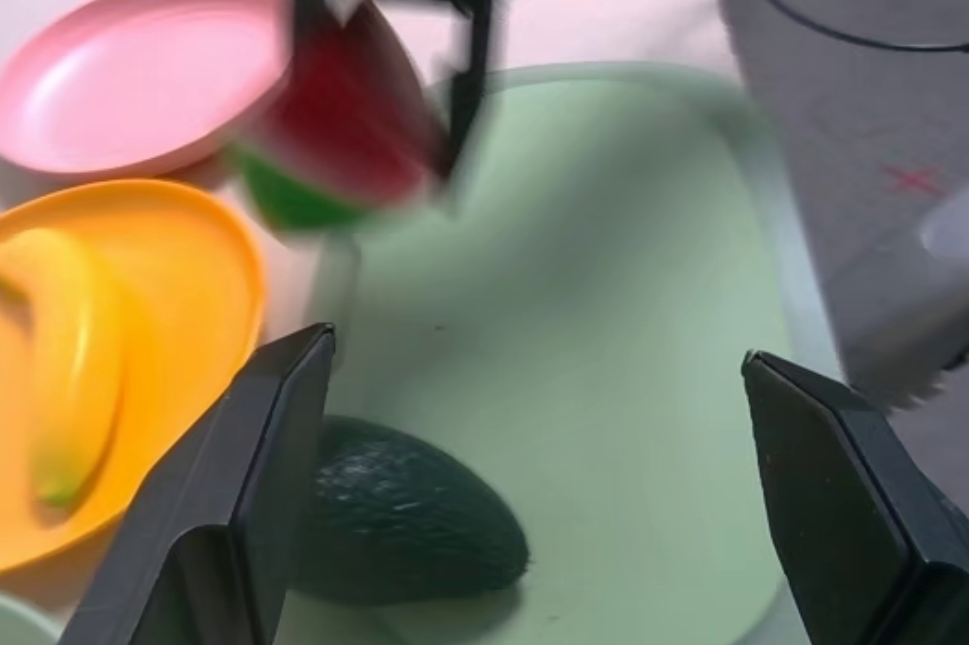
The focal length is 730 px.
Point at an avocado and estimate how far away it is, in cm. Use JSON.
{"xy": [399, 527], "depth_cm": 20.7}
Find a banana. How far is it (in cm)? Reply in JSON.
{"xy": [65, 284], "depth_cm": 31.9}
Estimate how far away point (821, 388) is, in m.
0.107
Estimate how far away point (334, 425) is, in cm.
22.3
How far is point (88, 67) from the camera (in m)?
0.475
